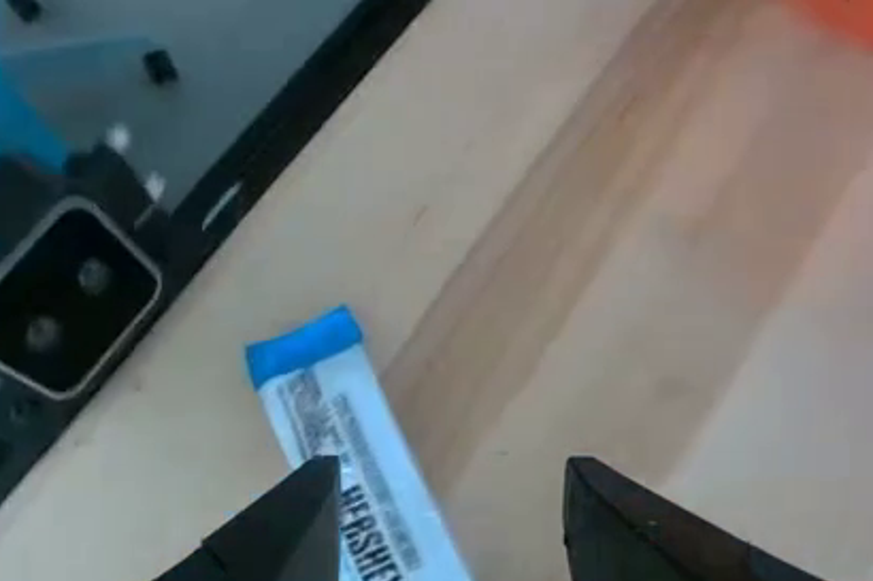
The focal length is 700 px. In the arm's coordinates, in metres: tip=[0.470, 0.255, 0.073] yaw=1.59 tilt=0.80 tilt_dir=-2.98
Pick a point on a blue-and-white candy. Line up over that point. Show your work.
Blue-and-white candy: at (369, 522)
Spot straight below the gripper: (484, 567)
Error right in the picture ≈ -0.026 m
Error up in the picture ≈ 0.007 m
Picture right, in the arm's axes = (cos(yaw), sin(yaw)) = (cos(1.59), sin(1.59)) = (-0.019, 1.000)
Picture up, in the arm's axes = (-sin(yaw), cos(yaw)) = (-1.000, -0.019)
Move = error right × picture right + error up × picture up = -0.026 × (-0.019, 1.000) + 0.007 × (-1.000, -0.019) = (-0.007, -0.026) m
Goal = tip + move = (0.470, 0.255) + (-0.007, -0.026) = (0.463, 0.229) m
Length of the move = √((-0.007)² + (-0.026)²) = 0.027 m
Lined up before moving (within 0.02 m)? 0.027 ≥ 0.02, so no
